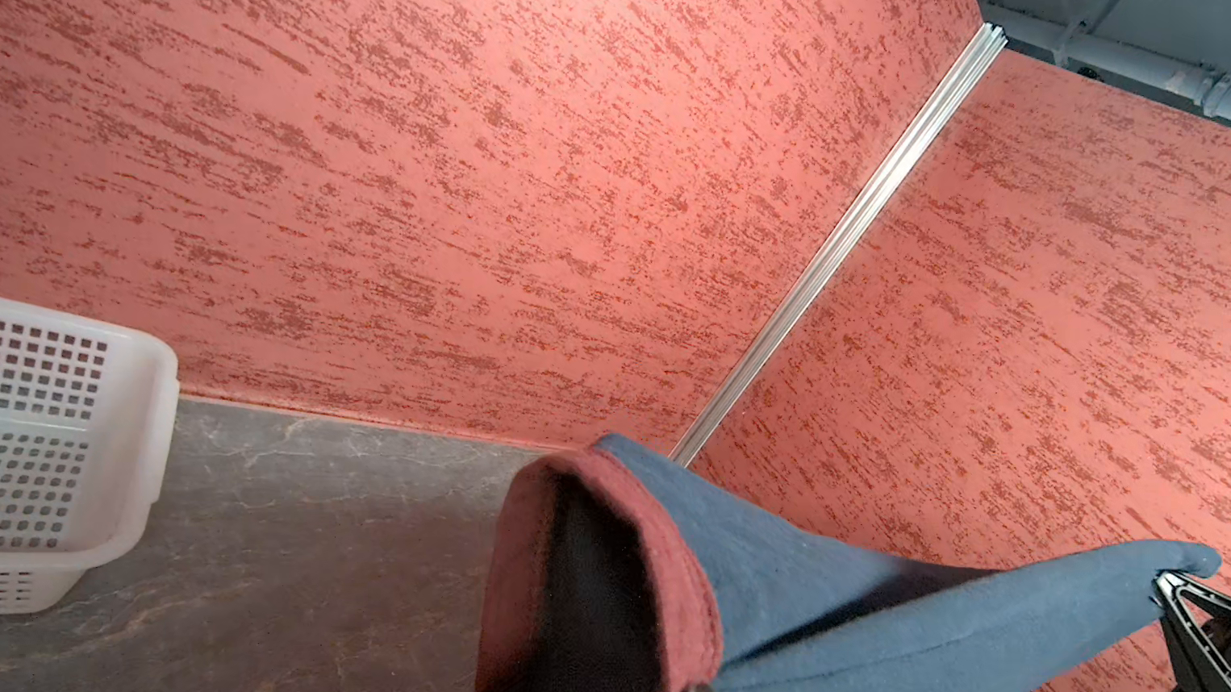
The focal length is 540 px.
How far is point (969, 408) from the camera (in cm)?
82.7
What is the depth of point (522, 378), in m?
0.883
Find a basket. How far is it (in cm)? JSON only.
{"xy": [153, 431], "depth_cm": 46.5}
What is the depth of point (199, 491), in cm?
56.1
